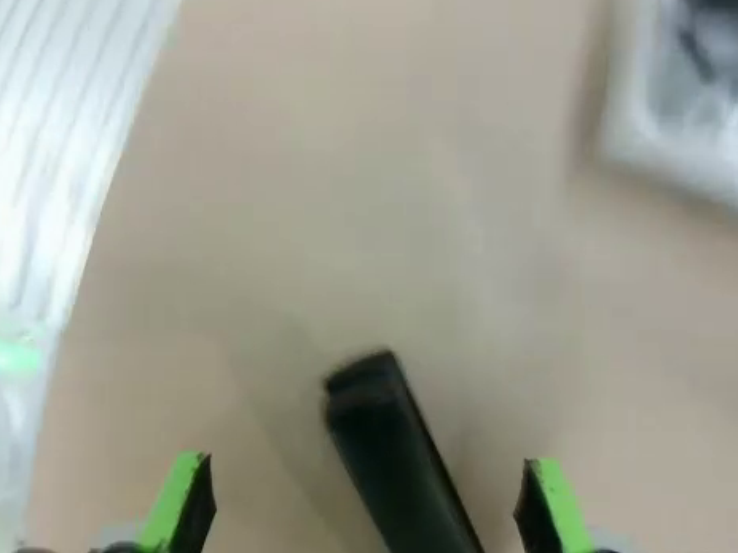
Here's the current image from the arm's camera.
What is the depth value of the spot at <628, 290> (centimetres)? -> Roughly 24.0 cm.
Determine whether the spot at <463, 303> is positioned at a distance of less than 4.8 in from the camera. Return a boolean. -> False
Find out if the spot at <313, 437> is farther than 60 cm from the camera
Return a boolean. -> False
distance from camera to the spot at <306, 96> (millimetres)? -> Estimated at 252 mm.
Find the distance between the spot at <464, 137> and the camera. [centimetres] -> 24.7 cm.
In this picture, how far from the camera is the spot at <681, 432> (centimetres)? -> I'd estimate 23.5 cm.
